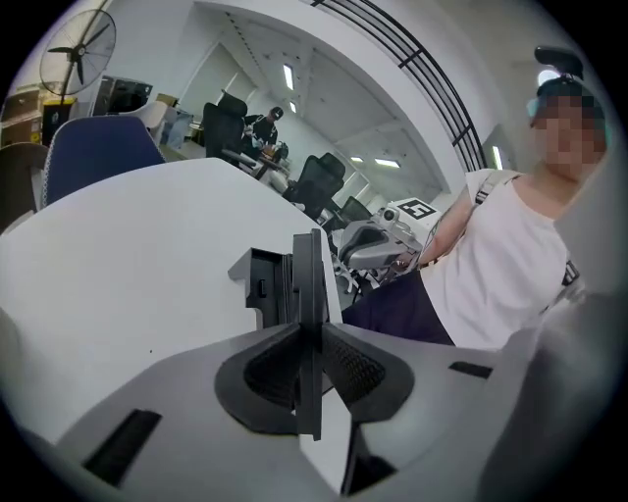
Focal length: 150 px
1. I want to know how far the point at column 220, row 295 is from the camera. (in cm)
Estimated at 19.1 cm.
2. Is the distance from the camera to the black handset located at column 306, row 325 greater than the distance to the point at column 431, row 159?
no
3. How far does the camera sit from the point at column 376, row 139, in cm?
289.7 cm from the camera.
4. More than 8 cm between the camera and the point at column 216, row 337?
yes
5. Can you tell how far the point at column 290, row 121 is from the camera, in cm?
The depth is 413.2 cm.
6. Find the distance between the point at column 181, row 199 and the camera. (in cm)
About 25.3 cm from the camera.
